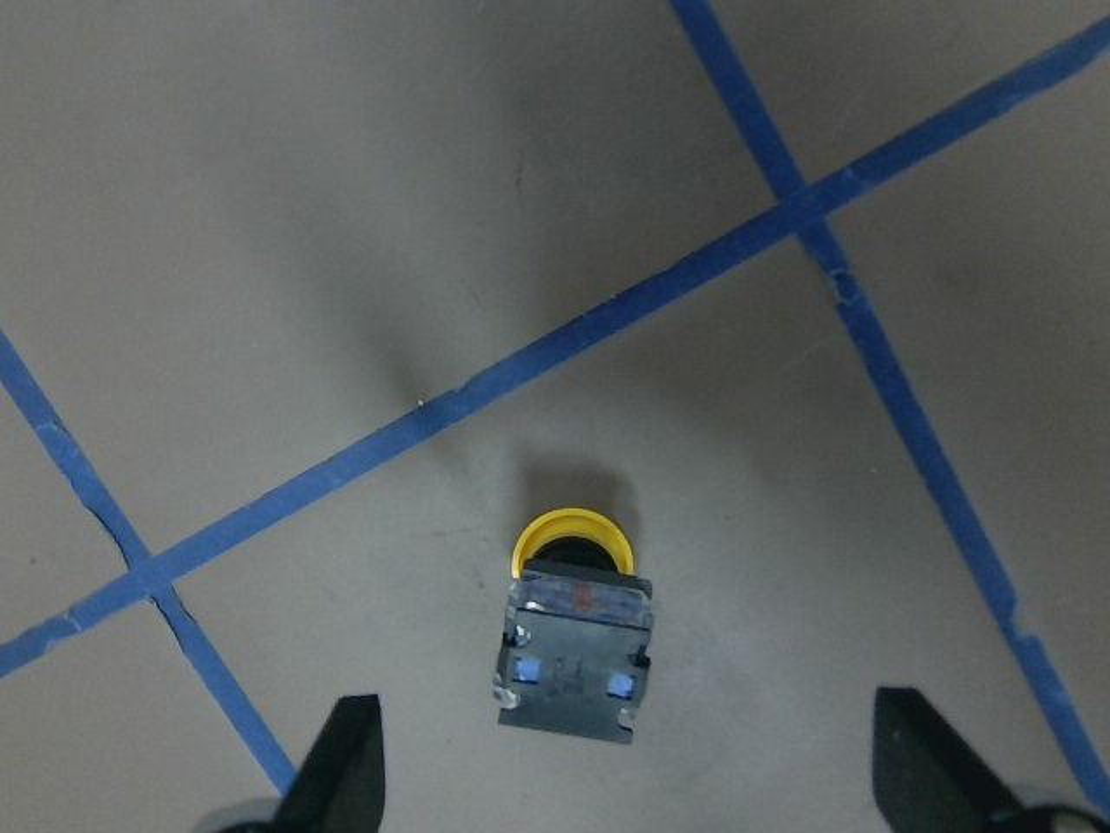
- Jaw opening for the yellow button?
- 3.6 cm
- Compute the depth of the yellow button in camera coordinates.
- 19.7 cm
